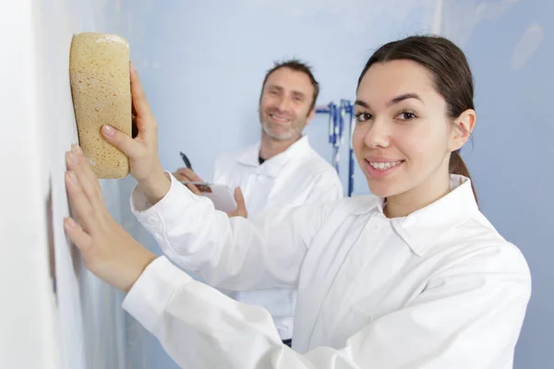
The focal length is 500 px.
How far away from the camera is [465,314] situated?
0.66 meters

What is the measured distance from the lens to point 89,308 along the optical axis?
2.48 feet

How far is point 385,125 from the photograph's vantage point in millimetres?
815

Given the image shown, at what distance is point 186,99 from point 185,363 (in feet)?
4.61

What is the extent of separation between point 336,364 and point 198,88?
4.86ft

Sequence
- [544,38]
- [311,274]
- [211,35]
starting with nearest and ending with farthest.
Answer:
1. [311,274]
2. [544,38]
3. [211,35]

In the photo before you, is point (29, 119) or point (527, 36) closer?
point (29, 119)

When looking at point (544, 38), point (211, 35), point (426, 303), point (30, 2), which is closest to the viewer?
point (30, 2)

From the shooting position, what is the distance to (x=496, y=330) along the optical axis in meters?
0.68

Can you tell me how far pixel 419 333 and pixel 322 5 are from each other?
1.66 metres

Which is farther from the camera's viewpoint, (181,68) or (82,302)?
(181,68)

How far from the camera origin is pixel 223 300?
64 centimetres

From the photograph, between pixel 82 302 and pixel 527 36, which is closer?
pixel 82 302

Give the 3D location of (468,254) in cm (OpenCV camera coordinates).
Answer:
(28, 10, 74)

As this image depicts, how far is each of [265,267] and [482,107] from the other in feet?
4.27

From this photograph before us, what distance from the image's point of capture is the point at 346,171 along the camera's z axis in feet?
7.09

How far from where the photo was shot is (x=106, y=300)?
988mm

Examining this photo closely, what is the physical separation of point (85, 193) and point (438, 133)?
0.56m

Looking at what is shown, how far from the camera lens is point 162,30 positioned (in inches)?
72.8

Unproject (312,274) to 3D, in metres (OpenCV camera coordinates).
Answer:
(0.07, 0.17, 0.96)

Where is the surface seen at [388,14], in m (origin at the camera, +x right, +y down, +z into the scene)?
(0.47, -0.72, 2.09)

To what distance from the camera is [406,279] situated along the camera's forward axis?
774mm

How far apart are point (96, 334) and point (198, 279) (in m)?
1.09
